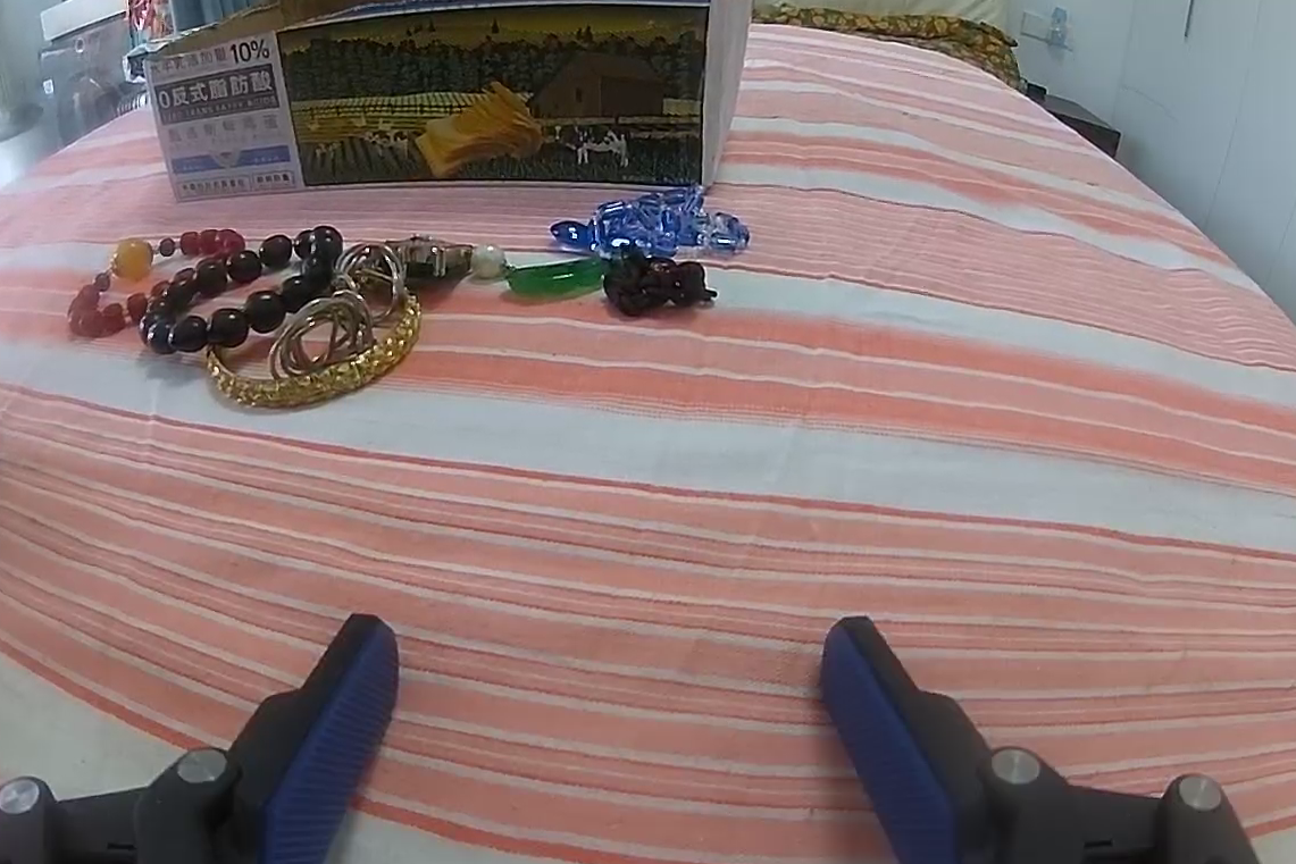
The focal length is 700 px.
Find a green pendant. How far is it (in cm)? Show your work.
Location: (565, 277)
Opposite edges: (509, 287), (603, 273)
Size in the image = √((603 - 509)² + (287 - 273)²) = 95 px
True size ≈ 3.0 cm
Distance from the camera = focal length · true size / size in the image = 700 · 3.0 / 95 = 22.1 cm
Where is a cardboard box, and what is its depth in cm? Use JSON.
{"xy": [483, 63], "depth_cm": 25.0}
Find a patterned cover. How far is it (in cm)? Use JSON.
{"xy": [981, 405], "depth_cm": 17.4}
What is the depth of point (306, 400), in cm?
17.4
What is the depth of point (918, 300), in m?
0.22
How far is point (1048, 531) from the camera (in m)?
0.14
